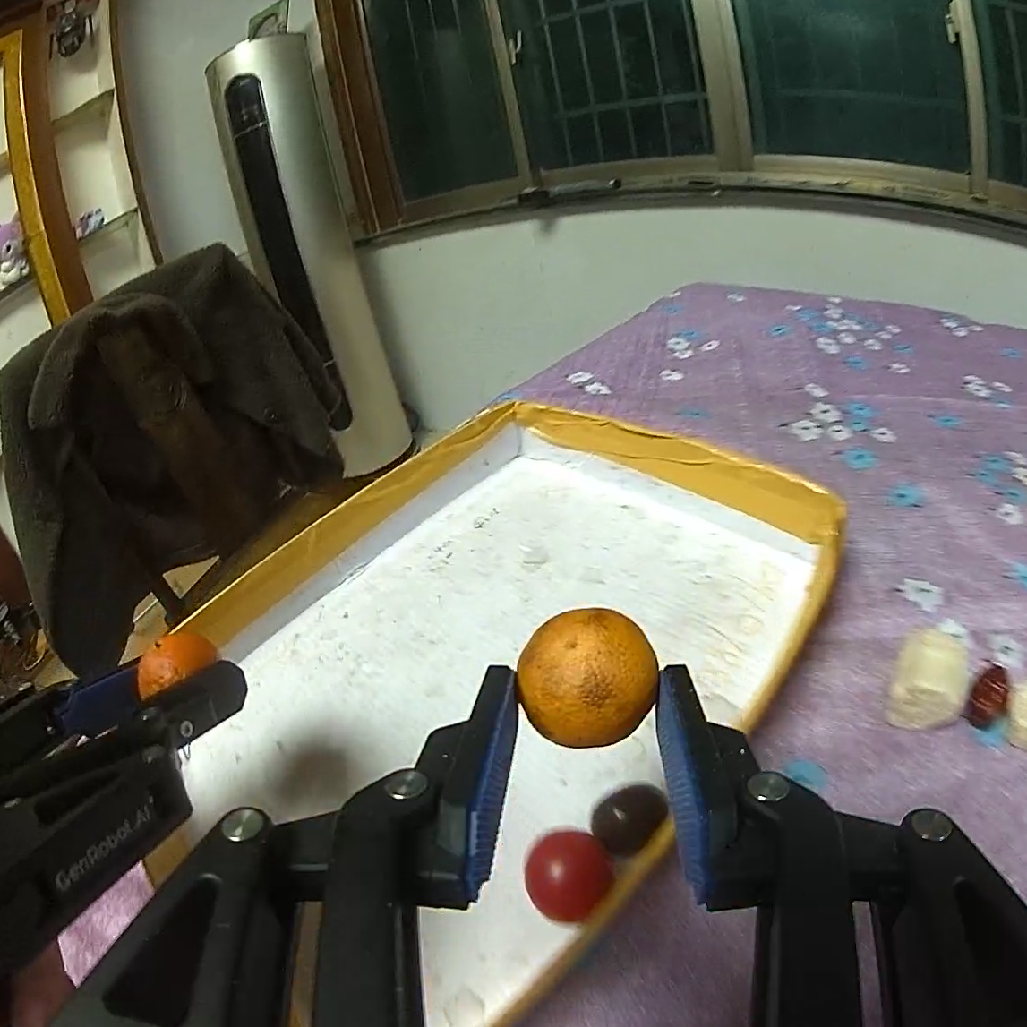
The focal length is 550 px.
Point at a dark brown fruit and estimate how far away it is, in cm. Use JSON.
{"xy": [626, 817], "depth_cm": 15.8}
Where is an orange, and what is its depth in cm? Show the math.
Position in the image: (586, 675)
Opposite edges: (517, 677), (656, 677)
Apparent size = 656 - 517 = 139 px
True size ≈ 2.8 cm
Depth = focal length × true size / apparent size = 550 × 2.8 / 139 = 11.1 cm
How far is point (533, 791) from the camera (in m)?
0.188
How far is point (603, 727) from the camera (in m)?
0.104
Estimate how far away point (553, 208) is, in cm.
129.4
